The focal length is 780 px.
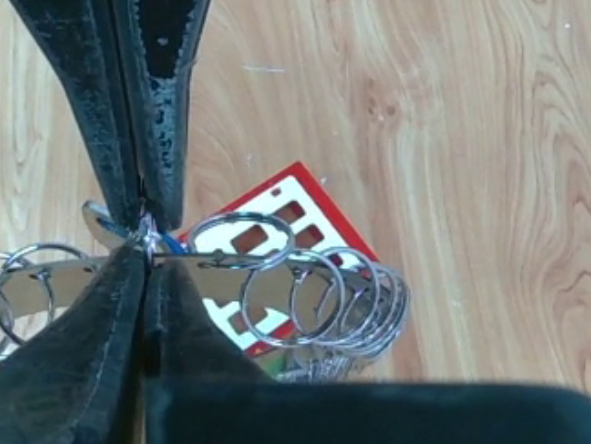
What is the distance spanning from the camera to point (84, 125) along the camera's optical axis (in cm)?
11.9

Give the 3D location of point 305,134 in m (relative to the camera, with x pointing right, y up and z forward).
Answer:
(0.004, 0.047, 0.423)

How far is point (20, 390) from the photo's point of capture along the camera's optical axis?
8.1 cm

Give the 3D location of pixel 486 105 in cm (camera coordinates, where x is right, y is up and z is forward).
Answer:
(10.4, 6.6, 45.3)

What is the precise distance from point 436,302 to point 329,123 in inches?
4.27

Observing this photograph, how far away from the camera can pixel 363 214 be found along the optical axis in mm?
415

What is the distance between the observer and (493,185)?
0.436 m

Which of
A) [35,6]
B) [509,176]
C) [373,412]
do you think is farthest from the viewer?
[509,176]

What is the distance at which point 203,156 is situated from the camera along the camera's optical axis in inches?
16.05

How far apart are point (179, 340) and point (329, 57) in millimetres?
362

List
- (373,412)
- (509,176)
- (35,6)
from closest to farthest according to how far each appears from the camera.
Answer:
(373,412), (35,6), (509,176)

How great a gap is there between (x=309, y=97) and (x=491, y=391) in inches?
15.83

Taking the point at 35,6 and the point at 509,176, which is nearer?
the point at 35,6

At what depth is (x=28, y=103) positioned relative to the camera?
39.7 cm

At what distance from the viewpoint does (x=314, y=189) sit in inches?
14.85

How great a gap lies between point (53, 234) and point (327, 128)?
156 millimetres

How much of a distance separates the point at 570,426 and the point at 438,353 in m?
0.370

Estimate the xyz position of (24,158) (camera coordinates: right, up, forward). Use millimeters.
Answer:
(-140, 33, 387)

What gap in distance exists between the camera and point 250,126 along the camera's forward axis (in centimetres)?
41.8

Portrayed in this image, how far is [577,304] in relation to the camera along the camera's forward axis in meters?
0.422

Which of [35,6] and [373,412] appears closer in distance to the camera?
[373,412]
